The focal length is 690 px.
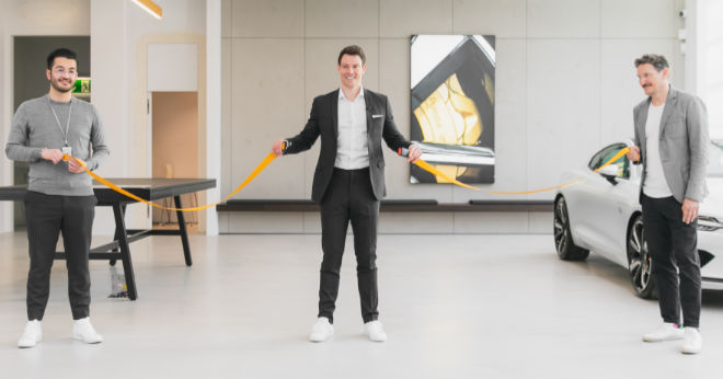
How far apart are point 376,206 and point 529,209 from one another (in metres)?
5.76

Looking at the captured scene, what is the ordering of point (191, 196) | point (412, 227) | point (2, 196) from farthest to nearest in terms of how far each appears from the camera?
point (191, 196), point (412, 227), point (2, 196)

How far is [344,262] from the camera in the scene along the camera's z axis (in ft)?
22.1

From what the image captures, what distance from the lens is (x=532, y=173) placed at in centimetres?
950

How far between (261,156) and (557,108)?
409 cm

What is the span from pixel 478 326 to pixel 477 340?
12.4 inches

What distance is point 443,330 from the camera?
4.05 metres

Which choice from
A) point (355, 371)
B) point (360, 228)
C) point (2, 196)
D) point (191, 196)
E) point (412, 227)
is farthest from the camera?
point (191, 196)

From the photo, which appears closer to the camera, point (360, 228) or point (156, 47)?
point (360, 228)

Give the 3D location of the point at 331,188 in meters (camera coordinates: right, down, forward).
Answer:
(-0.16, 0.00, 3.79)

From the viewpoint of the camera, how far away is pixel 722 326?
4.11 m

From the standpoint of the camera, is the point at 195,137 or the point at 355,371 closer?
the point at 355,371

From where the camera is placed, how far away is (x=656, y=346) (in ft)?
12.0

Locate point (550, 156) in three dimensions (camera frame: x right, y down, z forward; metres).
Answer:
(2.59, -0.46, 9.49)

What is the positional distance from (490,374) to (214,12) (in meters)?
7.31

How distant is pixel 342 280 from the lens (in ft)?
18.6

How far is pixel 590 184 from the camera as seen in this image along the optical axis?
6012 mm

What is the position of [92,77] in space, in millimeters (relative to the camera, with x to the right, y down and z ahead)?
(-3577, -1493, 9219)

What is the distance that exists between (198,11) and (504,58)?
4232mm

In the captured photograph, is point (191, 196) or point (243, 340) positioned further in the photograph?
point (191, 196)

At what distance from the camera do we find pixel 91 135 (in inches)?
152

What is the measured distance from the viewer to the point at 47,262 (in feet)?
12.1

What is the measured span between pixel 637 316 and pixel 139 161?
7.06 m
